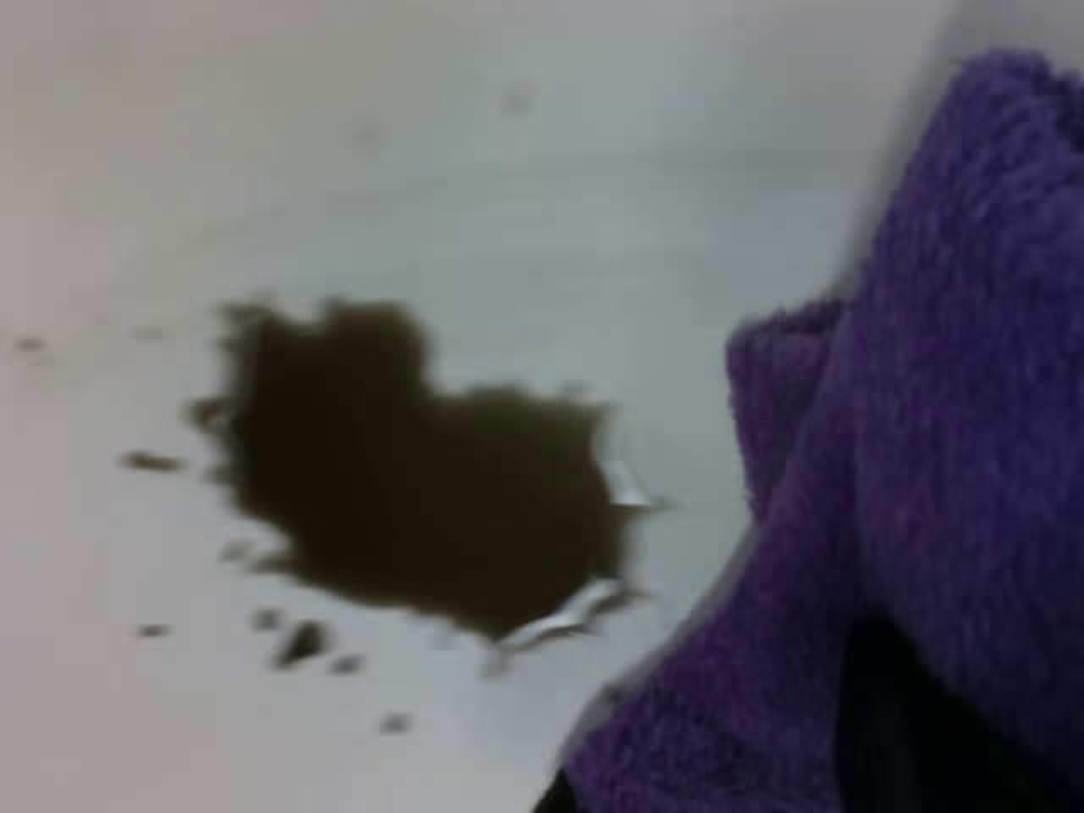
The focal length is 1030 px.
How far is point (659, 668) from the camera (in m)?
0.146
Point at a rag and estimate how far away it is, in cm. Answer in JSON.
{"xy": [949, 425], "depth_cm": 11.4}
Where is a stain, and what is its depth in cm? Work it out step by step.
Position in the image: (425, 483)
Edges: (209, 398), (624, 534)
Apparent size = √((624 - 209)² + (534 - 398)²) = 437 px
True size ≈ 6.4 cm
Depth = focal length · true size / apparent size = 1030 · 6.4 / 437 = 15.1 cm
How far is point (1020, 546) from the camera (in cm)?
10.8
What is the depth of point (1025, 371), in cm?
10.8
